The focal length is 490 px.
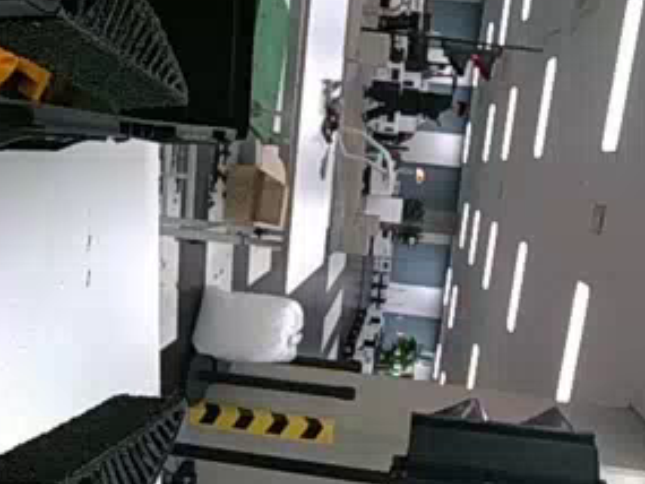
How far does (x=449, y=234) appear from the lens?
9684 mm

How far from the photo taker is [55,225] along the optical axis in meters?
0.467

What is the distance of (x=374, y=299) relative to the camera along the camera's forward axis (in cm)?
1004.8

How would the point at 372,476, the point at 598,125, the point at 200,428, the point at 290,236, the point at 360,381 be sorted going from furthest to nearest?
1. the point at 598,125
2. the point at 360,381
3. the point at 200,428
4. the point at 372,476
5. the point at 290,236

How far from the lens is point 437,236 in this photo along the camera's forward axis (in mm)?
9738

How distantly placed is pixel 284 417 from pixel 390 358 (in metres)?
7.483

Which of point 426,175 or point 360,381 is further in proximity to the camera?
point 426,175

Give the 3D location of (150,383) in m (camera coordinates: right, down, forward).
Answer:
(-0.225, 0.188, 0.669)

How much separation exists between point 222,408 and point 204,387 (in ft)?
0.496

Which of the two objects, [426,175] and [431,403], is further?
[426,175]

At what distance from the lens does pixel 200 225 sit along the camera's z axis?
1.727m

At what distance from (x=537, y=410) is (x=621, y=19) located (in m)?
3.514

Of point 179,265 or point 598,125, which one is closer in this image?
point 179,265

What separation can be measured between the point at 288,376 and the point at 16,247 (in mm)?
2715

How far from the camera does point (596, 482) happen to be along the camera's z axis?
1.699 meters

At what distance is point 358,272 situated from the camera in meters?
9.978

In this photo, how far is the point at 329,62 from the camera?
1.615 metres

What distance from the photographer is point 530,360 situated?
5.444 meters

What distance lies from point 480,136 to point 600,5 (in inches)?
163.15

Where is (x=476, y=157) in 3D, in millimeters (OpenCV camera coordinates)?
(2850, -1570, 8861)

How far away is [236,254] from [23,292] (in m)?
2.743

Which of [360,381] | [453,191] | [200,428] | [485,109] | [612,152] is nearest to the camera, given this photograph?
[200,428]

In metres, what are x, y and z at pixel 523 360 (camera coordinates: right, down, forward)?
(2.449, 1.448, 5.719)
